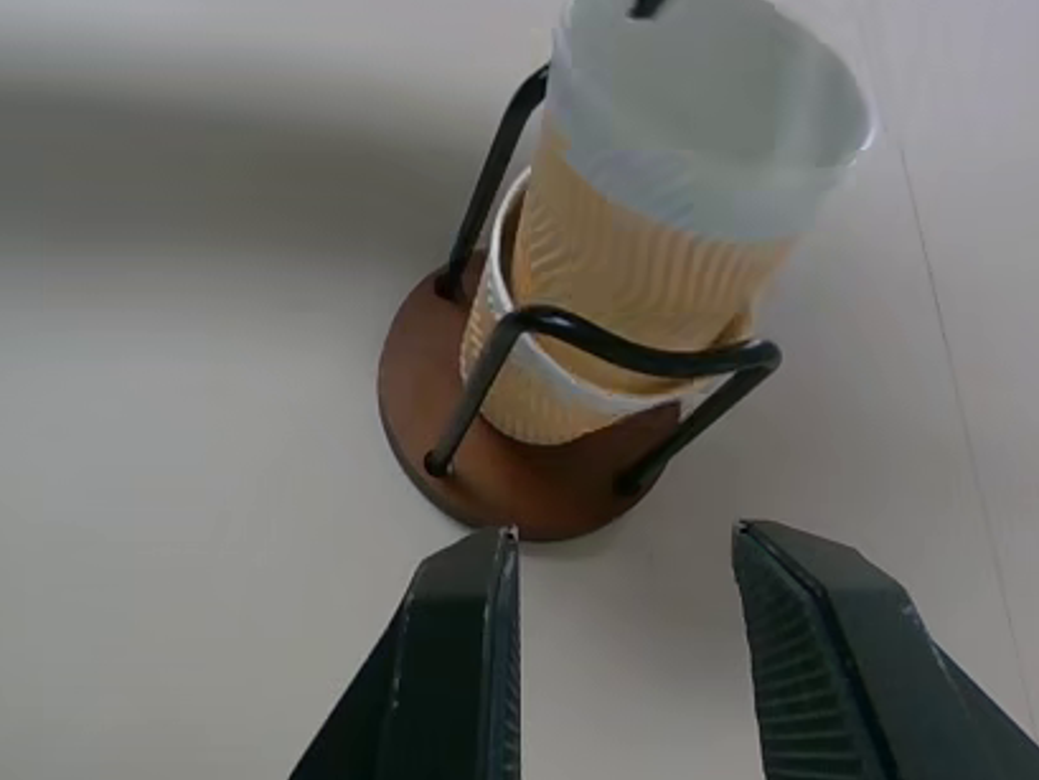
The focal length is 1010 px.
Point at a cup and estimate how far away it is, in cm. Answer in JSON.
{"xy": [765, 118], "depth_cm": 21.6}
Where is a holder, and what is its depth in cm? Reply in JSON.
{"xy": [562, 491], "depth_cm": 29.9}
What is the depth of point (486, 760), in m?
0.065
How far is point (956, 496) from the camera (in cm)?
35.7
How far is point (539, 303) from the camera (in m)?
0.238
